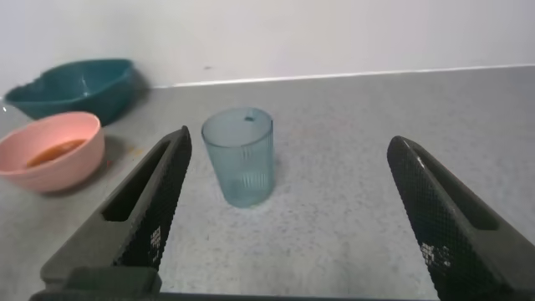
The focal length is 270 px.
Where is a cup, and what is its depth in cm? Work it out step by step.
Pixel: (238, 129)
Edges: (231, 109), (261, 201)
Span in the image = √((261 − 231)² + (201 − 109)²) = 97 px
True span ≈ 12.6 cm
Distance from the camera = focal length × true span / span in the image = 270 × 12.6 / 97 = 35.1 cm
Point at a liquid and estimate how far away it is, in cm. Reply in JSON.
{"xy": [54, 150], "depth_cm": 44.8}
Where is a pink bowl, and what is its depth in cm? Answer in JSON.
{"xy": [63, 128], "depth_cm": 45.4}
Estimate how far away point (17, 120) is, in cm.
61.2
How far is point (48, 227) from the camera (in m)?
0.36
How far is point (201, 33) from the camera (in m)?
0.61
